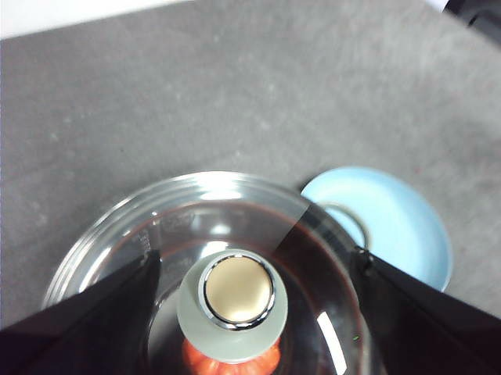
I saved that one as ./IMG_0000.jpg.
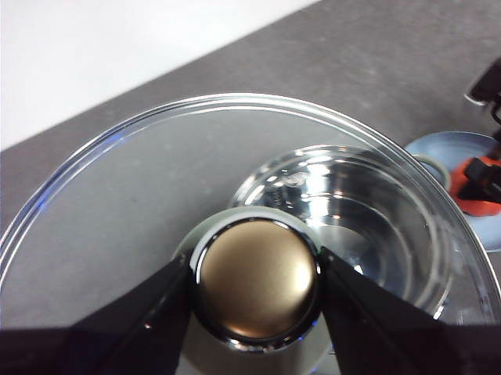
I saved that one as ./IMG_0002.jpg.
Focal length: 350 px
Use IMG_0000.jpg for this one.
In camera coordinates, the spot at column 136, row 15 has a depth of 25.6 inches.
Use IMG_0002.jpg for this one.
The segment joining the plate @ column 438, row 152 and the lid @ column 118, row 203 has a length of 20.9 inches.
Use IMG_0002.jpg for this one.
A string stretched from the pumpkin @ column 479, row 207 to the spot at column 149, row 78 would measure 26.3 inches.
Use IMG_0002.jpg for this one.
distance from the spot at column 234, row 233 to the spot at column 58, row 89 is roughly 28.8 inches
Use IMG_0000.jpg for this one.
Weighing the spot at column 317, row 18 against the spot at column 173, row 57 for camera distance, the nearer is the spot at column 173, row 57.
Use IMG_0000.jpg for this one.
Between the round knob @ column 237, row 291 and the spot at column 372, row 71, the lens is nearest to the round knob @ column 237, row 291.
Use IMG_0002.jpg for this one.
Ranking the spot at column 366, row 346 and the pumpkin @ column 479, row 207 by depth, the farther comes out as the pumpkin @ column 479, row 207.
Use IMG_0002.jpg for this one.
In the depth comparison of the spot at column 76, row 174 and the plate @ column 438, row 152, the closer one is the spot at column 76, row 174.
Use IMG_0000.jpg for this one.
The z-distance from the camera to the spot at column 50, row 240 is 15.7 inches.
